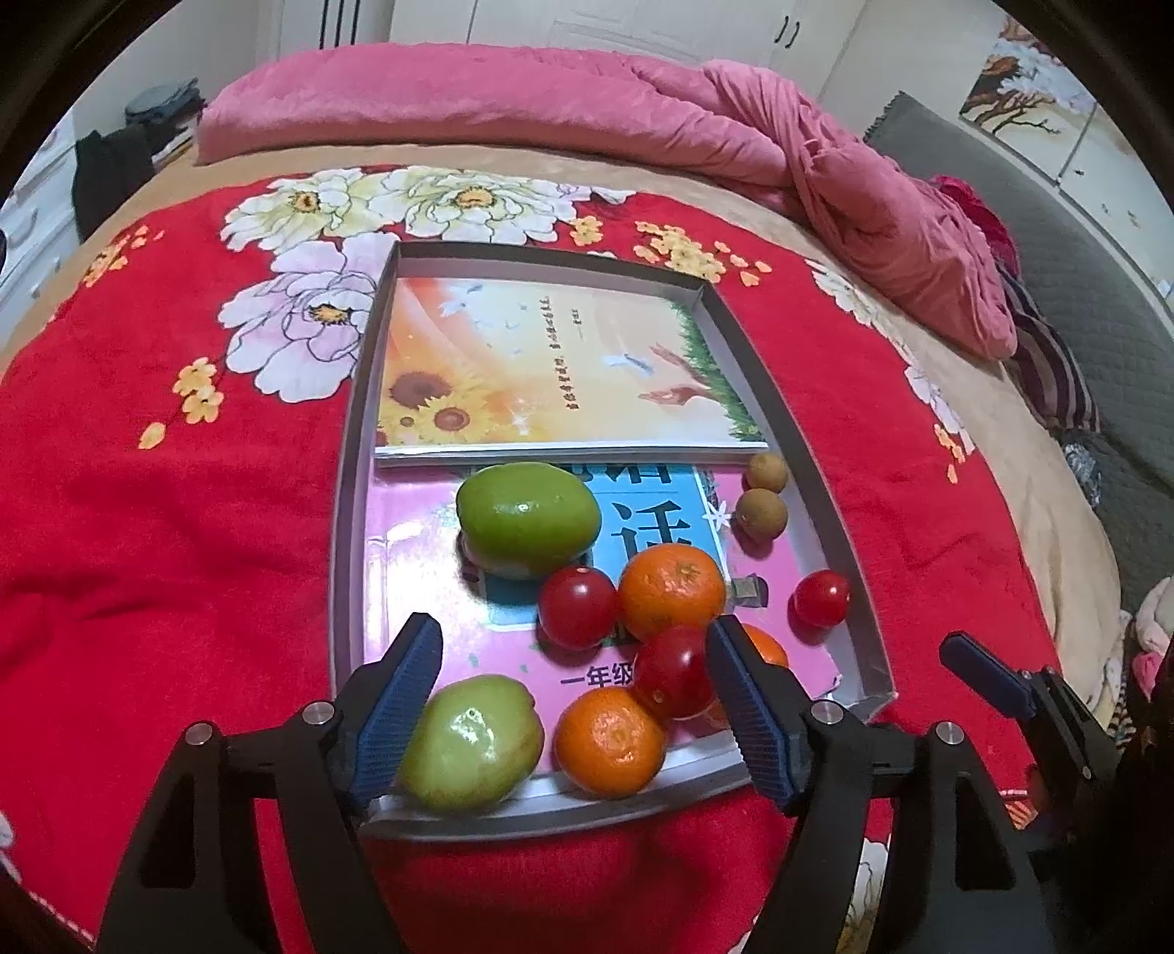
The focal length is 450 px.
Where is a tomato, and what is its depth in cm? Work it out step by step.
Position in the image: (577, 601)
Opposite edges: (578, 566), (578, 650)
Apparent size = 650 − 566 = 84 px
True size ≈ 3.1 cm
Depth = focal length × true size ÷ apparent size = 450 × 3.1 ÷ 84 = 16.6 cm
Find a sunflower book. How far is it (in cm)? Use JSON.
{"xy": [495, 369], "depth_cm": 22.4}
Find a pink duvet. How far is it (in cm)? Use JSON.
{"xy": [899, 249], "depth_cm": 44.1}
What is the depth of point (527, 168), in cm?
42.2
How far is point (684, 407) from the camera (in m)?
0.24
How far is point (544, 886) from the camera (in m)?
0.12
